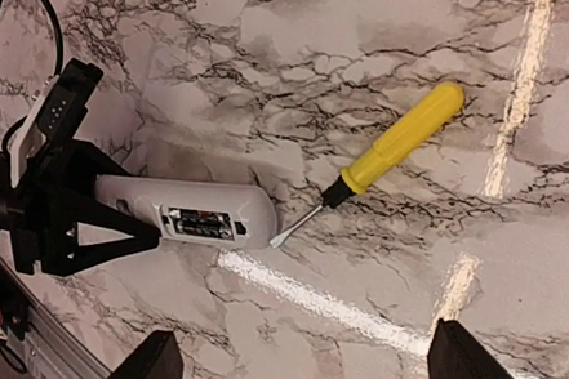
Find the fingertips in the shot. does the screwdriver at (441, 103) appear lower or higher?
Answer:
higher
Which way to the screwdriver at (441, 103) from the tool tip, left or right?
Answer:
right
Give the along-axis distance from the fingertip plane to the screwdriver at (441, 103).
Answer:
14.7 centimeters
